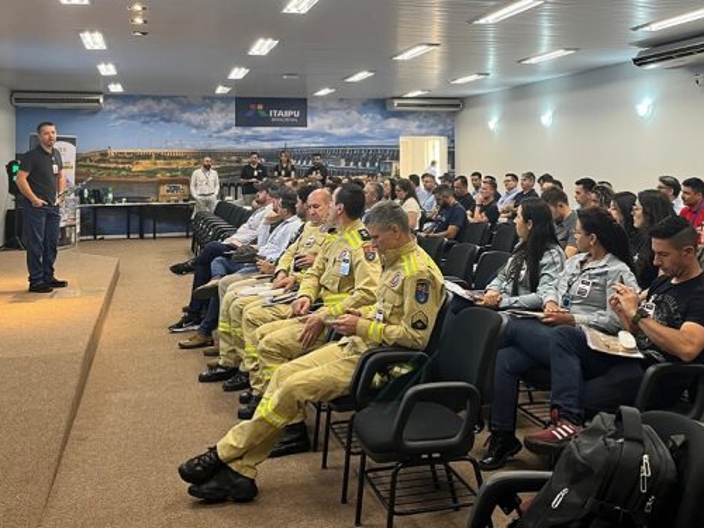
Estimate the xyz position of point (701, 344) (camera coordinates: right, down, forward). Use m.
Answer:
(1.33, 0.30, 3.13)

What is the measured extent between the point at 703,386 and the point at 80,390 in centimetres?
364

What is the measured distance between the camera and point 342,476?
3790 millimetres

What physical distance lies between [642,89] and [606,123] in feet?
3.60

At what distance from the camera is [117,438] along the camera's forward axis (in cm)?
447

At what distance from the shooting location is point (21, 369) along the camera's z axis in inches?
199

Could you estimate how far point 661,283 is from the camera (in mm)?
3436

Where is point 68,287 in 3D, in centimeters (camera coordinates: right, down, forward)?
(-278, 24, 851)

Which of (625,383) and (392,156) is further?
(392,156)

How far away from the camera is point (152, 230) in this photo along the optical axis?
59.3 feet

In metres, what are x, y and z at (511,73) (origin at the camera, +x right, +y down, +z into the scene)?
(2.58, -3.07, 13.51)

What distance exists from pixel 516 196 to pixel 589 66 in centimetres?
245

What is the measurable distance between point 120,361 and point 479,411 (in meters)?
3.89

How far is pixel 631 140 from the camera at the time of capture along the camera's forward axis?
12.0 metres

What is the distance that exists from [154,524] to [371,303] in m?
1.49

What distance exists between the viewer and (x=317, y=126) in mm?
19125

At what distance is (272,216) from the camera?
7.15m

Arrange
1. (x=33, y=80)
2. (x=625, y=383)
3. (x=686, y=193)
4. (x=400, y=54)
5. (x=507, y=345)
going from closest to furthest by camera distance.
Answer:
(x=625, y=383), (x=507, y=345), (x=686, y=193), (x=400, y=54), (x=33, y=80)

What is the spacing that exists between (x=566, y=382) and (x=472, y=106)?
50.6 feet

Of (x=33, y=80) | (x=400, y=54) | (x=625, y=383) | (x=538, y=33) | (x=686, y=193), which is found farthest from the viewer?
(x=33, y=80)

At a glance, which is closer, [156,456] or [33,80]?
[156,456]

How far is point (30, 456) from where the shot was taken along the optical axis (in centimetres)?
372

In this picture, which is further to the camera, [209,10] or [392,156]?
[392,156]
